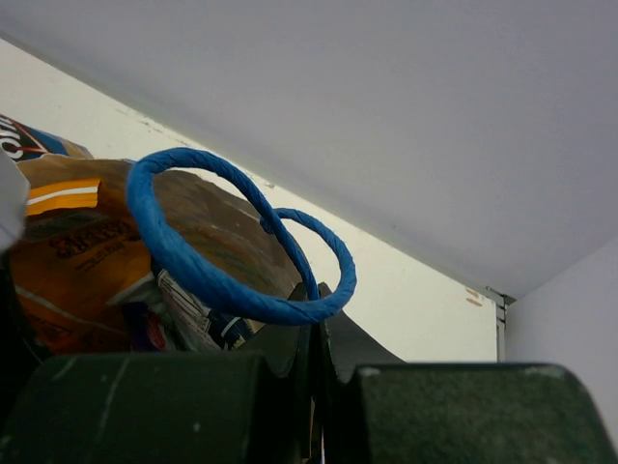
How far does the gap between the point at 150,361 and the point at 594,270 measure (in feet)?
2.294

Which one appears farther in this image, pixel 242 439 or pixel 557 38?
pixel 557 38

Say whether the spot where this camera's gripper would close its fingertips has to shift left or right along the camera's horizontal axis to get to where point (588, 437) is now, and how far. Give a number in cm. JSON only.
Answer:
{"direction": "right", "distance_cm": 2.3}

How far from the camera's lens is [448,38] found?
45.7cm

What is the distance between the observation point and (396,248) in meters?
0.667

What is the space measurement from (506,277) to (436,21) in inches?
17.80

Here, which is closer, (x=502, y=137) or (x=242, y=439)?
(x=242, y=439)

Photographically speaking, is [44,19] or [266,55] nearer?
[266,55]

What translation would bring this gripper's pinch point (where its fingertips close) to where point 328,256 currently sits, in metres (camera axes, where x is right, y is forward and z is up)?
(0.020, 0.447, -0.011)

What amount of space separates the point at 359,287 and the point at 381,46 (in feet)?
1.104

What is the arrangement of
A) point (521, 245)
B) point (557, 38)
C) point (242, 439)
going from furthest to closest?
point (521, 245) → point (557, 38) → point (242, 439)

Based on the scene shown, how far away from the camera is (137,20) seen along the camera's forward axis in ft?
1.868

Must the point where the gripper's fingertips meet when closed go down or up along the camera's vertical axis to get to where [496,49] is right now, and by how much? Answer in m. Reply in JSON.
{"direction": "up", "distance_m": 0.243}

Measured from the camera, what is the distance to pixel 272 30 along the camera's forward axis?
1.698 ft

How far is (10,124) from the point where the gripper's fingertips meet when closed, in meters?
0.416

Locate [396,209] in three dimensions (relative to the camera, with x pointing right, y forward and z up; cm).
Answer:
(13.8, 65.9, 5.0)

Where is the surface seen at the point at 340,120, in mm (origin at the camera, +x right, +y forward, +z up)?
(36, 578, 179)

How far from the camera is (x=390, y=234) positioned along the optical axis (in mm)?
685

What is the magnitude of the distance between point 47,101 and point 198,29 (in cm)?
26.4

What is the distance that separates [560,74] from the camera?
1.465 feet

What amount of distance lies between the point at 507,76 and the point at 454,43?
0.078 metres

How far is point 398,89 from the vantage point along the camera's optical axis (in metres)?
0.519

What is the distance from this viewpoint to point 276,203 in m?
0.627

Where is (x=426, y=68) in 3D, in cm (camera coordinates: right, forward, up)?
(14.2, 48.9, 22.0)

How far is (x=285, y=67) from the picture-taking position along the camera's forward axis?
0.548m

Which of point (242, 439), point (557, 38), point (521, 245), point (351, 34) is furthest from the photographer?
point (521, 245)

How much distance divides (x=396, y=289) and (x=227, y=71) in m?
0.431
